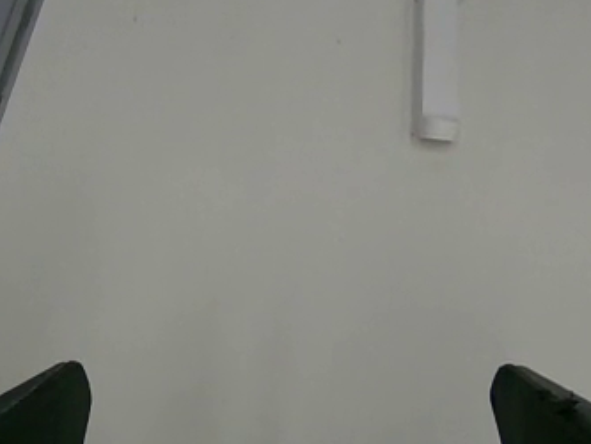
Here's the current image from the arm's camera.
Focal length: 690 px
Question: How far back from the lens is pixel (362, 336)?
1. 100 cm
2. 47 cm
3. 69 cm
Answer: 2.

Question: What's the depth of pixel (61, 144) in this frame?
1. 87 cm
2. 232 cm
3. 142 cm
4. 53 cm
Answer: 4.

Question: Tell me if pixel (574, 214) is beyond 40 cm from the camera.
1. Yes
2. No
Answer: 1.

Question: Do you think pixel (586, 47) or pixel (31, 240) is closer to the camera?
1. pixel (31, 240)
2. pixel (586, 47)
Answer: 1.

